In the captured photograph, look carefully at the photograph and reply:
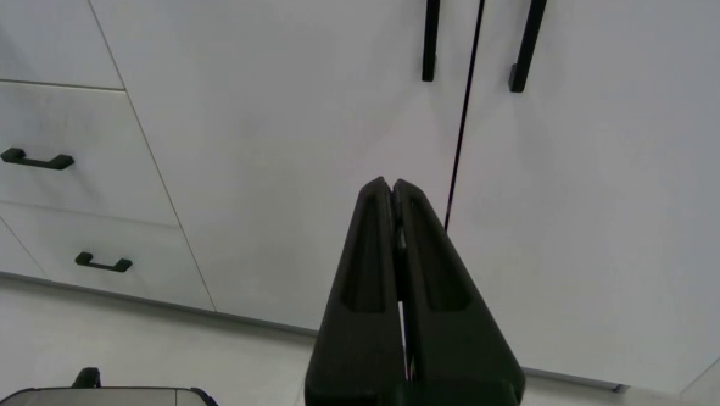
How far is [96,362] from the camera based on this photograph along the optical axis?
2.504ft

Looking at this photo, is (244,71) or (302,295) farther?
(302,295)

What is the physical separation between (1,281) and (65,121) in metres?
0.67

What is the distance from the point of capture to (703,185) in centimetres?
36.1

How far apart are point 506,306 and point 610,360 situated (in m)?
0.18

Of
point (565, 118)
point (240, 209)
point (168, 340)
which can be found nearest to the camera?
point (565, 118)

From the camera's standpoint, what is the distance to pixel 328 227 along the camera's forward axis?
1.746ft

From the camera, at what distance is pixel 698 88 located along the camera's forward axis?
310 millimetres

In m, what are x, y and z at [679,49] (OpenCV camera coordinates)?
(0.245, -0.118, 0.295)

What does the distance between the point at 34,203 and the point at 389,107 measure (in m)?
0.61

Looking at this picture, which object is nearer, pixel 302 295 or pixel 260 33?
pixel 260 33

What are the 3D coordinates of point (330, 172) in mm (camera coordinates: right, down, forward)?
(-34, -36, 473)

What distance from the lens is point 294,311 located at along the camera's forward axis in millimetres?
672

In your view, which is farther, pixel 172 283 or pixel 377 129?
pixel 172 283

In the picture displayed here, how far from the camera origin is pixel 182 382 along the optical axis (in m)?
0.73

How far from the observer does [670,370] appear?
0.54 metres

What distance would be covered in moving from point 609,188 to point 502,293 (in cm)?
19.8

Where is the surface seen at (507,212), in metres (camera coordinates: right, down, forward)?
(0.162, 0.011, 0.431)

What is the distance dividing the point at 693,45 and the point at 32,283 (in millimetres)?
1215

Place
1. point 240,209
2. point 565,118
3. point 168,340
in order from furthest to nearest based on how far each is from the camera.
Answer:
point 168,340
point 240,209
point 565,118

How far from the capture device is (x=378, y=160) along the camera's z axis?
17.31 inches

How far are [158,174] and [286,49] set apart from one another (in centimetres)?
27.0

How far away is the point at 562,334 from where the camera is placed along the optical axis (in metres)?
0.54
